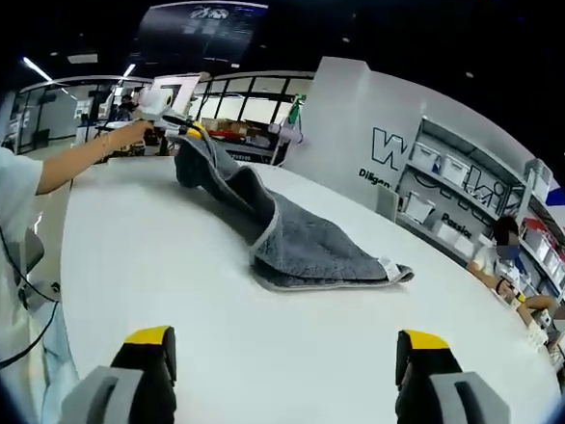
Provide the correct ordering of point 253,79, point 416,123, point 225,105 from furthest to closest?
point 225,105, point 253,79, point 416,123

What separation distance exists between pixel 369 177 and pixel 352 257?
2.478 m

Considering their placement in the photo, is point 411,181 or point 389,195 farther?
point 411,181

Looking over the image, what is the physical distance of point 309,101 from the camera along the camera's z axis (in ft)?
8.922

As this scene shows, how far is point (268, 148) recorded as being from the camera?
107.73 inches

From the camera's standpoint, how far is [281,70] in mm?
3501

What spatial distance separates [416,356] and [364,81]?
10.358 ft

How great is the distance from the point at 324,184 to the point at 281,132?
37.98 inches

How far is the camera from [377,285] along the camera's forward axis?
1.040ft

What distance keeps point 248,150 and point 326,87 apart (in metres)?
1.511

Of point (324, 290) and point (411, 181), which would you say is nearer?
point (324, 290)

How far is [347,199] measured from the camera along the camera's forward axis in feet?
3.431

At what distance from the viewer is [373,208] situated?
8.325ft

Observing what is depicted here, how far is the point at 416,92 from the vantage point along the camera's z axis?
6.452 ft

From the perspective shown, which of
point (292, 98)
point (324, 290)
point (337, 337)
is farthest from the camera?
point (292, 98)

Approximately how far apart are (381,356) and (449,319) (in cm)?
26.5

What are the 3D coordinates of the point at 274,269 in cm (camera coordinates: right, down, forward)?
(-1.1, 7.8, 26.8)

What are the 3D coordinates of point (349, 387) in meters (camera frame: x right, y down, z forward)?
(0.063, 0.164, 0.130)

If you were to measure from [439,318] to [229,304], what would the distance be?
391mm

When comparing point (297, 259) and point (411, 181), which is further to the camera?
point (411, 181)

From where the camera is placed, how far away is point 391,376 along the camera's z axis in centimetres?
14.5

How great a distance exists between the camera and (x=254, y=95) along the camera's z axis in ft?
13.366

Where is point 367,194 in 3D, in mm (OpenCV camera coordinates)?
(1141, -259, 2561)
